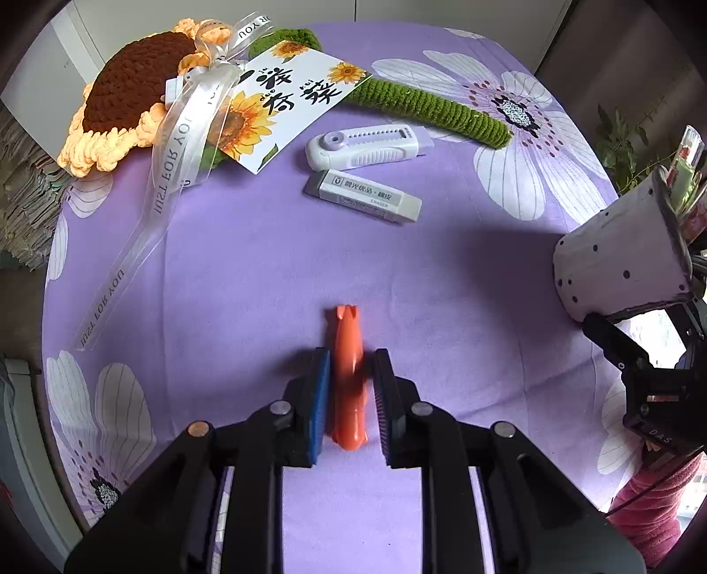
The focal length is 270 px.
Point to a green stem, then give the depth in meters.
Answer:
[424,108], 0.151 meters

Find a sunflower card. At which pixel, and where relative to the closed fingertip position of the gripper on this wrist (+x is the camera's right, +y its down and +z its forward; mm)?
(287, 101), offset (-42, -152, 7)

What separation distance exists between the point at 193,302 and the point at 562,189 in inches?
10.81

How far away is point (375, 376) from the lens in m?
0.108

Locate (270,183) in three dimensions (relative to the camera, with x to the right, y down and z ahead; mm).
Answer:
(-51, -64, 150)

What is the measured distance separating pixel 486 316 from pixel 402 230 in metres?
0.066

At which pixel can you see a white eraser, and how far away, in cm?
(362, 195), 13.8 cm

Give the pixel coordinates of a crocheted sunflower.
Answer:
(132, 92)

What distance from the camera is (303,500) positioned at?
10.6 cm

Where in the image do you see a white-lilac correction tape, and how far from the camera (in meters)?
(369, 145), 0.142 meters

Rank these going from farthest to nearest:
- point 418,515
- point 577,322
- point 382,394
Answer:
point 577,322, point 418,515, point 382,394

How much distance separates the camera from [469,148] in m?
0.164

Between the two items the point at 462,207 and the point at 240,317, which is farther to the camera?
the point at 462,207

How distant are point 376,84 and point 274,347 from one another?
0.177 m

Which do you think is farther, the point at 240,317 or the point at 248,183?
the point at 248,183

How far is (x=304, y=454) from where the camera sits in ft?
0.205

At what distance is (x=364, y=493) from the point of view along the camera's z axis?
0.356ft

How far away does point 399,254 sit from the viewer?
0.141 meters

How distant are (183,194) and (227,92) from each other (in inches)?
2.88

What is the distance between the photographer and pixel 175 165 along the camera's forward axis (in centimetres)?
11.8

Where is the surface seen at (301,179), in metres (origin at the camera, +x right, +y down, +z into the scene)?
(-0.032, -0.065, 0.151)

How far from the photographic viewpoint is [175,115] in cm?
10.2

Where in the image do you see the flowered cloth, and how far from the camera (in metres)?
(247, 273), 0.136 metres
